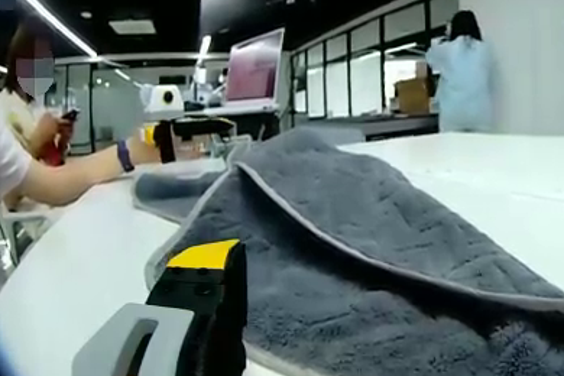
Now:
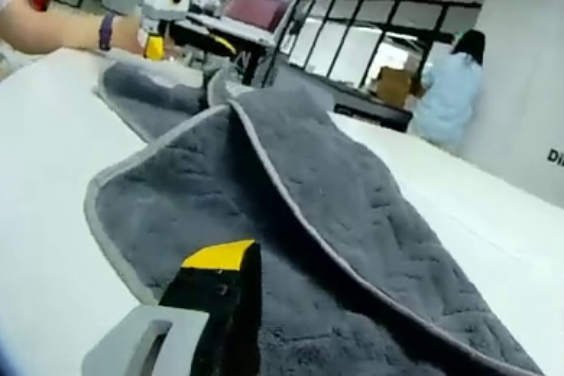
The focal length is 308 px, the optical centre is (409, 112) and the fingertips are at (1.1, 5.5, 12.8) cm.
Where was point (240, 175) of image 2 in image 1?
[261, 216]
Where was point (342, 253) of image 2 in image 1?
[353, 246]
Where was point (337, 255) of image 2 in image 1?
[349, 247]
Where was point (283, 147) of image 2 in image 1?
[288, 181]
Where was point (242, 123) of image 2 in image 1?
[248, 175]
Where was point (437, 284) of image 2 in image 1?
[448, 244]
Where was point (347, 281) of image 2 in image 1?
[360, 265]
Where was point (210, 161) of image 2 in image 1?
[234, 214]
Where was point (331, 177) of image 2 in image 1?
[336, 188]
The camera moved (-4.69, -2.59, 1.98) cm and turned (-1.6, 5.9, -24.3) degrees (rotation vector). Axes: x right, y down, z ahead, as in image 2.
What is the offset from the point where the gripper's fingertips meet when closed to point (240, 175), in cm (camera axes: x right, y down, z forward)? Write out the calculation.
Match in image 1: (261, 216)
Lens distortion: too large to triangulate
Depth by eye: about 18.7 cm
Right of the camera: about -11.6 cm
Down from the camera: about 4.4 cm
Offset = (right, down, depth) - fingertips = (-11.6, 4.4, 18.7) - (1.1, 5.5, 12.8) = (-12.7, -1.1, 5.9) cm
Would the fingertips close on that exact spot? no
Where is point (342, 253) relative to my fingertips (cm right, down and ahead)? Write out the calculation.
Match in image 1: (353, 246)
Lens distortion: noticeable, but triangulation still works here
Corrected for the turn = (353, 246) rotated by (1.6, -5.9, 24.3) degrees = (271, 198)
Shift in x = 271 - 342 = -71 px
Pixels from centre = 271 - 409 = -138 px
Depth = (focal length * move right - pixels from centre * move ahead) / shift = (308 * (-4.69) - (-138) * 1.98) / (-71) = (-1444.52 - (-273.24)) / (-71) = -1171.28 / (-71) = 16.5 cm
Right of the camera: about -4.0 cm
Down from the camera: about 8.4 cm
Offset = (right, down, depth) - fingertips = (-4.0, 8.4, 16.5) - (1.1, 5.5, 12.8) = (-5.1, 2.9, 3.7) cm
Would the fingertips close on that exact spot? no
